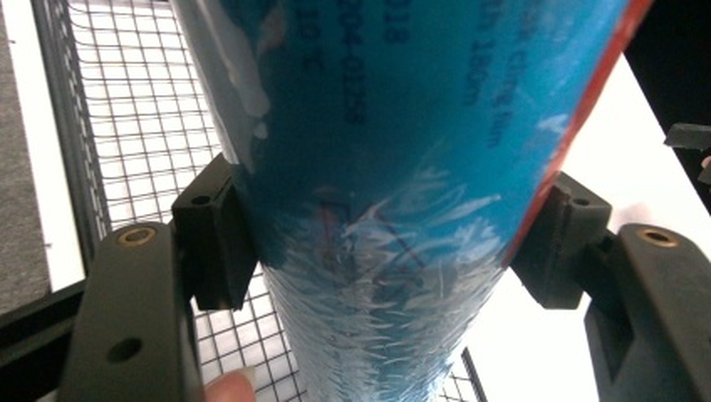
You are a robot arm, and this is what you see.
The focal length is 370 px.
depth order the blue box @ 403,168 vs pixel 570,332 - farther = pixel 570,332
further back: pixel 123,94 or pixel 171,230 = pixel 123,94
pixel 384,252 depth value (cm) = 6.8
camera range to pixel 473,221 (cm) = 6.6
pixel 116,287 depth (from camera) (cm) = 6.2
